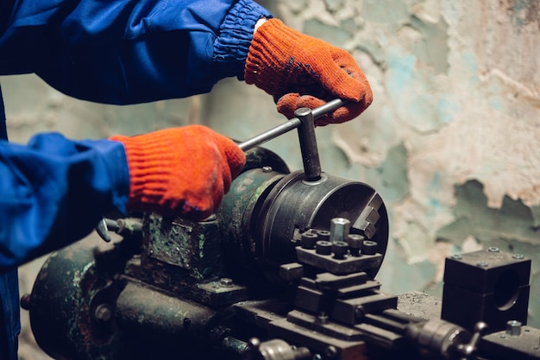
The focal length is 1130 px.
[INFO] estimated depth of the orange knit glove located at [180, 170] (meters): 1.3
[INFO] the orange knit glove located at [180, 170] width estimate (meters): 0.1
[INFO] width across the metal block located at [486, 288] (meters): 0.1
